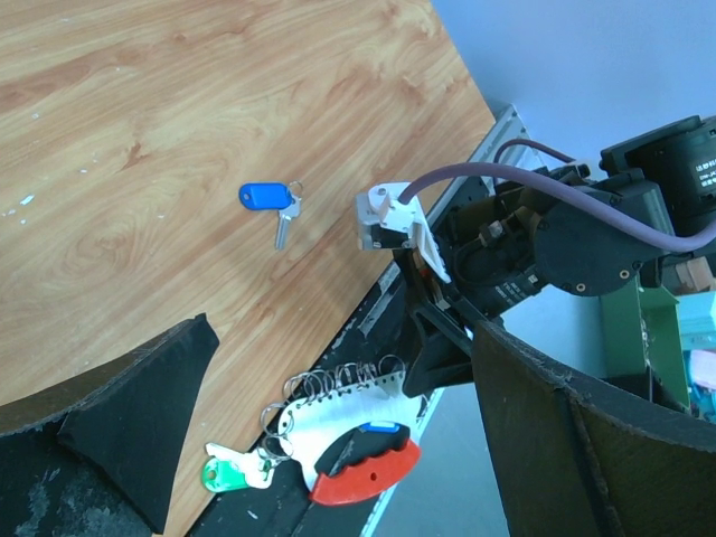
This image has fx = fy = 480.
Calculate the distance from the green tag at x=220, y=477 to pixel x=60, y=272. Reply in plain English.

16.2 cm

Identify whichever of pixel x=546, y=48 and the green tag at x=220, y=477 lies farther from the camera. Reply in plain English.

The more distant is pixel x=546, y=48.

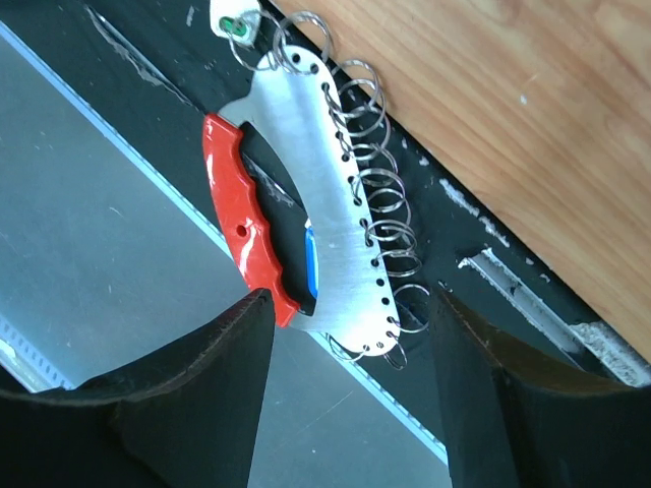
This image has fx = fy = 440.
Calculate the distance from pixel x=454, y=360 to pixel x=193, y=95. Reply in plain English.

18.4 cm

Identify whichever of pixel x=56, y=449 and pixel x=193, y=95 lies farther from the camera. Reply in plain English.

The more distant is pixel x=193, y=95.

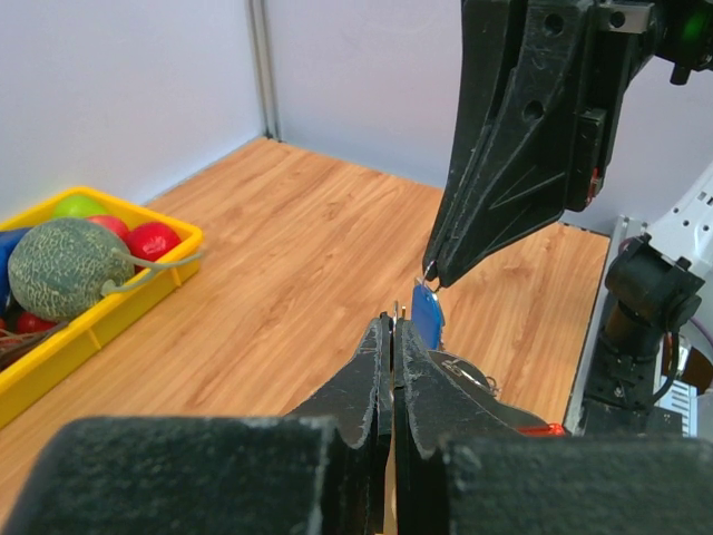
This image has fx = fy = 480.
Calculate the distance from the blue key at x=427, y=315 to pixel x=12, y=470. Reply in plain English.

47.6 cm

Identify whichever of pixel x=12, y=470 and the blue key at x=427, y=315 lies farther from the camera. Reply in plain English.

The more distant is pixel x=12, y=470.

